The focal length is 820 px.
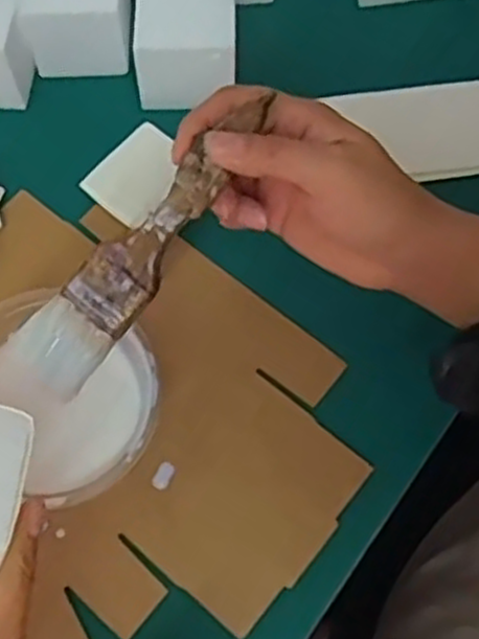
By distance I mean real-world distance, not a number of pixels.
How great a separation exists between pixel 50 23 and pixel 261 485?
323 mm

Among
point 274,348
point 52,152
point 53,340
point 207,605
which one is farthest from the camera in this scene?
point 52,152

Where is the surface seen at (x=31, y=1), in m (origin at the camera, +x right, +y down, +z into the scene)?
(-0.136, -0.209, 0.517)

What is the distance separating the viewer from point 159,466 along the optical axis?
0.472 meters

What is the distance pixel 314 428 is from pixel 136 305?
0.488 ft

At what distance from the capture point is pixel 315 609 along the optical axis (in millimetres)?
452

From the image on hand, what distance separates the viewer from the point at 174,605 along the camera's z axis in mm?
450

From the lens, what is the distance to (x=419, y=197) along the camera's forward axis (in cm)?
38.4

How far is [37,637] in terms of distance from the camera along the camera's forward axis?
1.436 ft

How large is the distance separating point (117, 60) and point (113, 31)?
2.7 cm

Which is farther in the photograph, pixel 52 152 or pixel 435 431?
pixel 52 152

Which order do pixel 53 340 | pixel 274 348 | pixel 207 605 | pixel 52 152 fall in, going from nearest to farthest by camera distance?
pixel 53 340 → pixel 207 605 → pixel 274 348 → pixel 52 152

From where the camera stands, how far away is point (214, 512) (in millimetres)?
466

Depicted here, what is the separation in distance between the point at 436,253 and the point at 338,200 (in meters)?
0.058

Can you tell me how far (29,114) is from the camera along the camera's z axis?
575mm

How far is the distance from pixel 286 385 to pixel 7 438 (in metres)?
0.200

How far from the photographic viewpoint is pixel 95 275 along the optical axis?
388mm

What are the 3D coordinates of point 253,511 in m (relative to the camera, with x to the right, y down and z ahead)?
(0.007, 0.106, 0.467)

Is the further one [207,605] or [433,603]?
[433,603]

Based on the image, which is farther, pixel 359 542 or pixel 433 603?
pixel 433 603

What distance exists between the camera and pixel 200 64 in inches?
20.65

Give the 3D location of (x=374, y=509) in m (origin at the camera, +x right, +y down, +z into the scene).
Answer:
(0.074, 0.104, 0.470)
